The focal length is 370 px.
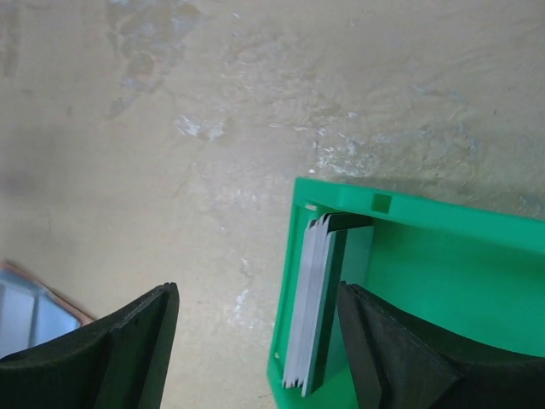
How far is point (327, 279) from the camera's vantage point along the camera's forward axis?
176 millimetres

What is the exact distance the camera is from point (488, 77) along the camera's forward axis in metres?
0.189

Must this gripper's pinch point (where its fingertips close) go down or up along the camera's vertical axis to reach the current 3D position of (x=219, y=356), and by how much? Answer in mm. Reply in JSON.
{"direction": "down", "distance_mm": 75}

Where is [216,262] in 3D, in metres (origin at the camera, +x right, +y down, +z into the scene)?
(-0.041, 0.043, 0.268)

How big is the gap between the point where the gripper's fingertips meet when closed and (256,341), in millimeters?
125

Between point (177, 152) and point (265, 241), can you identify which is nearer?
point (265, 241)

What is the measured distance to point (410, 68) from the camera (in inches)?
8.05

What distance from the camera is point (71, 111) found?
0.332 metres

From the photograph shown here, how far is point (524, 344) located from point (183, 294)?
218 mm

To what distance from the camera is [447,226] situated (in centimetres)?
12.8

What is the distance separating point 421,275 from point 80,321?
11.60 inches

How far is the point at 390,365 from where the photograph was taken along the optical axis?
9.2 cm

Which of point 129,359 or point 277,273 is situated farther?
point 277,273

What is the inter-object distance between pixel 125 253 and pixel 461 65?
0.276 metres

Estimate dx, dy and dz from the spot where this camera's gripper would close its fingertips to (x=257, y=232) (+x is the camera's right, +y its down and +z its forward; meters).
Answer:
(-0.004, -0.019, 0.106)

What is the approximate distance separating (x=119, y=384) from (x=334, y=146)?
0.579 ft

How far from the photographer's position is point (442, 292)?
7.96 inches

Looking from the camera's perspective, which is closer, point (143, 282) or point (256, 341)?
point (256, 341)

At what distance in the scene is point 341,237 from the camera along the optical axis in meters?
0.181

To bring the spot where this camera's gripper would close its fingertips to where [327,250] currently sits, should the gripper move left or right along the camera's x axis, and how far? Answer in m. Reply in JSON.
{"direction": "right", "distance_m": 0.032}

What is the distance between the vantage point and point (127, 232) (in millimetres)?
308

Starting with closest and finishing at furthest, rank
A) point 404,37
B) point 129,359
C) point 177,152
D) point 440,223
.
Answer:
point 129,359 → point 440,223 → point 404,37 → point 177,152

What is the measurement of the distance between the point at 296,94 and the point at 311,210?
0.087 m

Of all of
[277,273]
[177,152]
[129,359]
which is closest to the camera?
[129,359]

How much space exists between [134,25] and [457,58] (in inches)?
9.43

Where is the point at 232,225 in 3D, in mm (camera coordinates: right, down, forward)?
(-28, 15, 261)

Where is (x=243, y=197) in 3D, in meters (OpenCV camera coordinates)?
(-0.021, -0.005, 0.256)
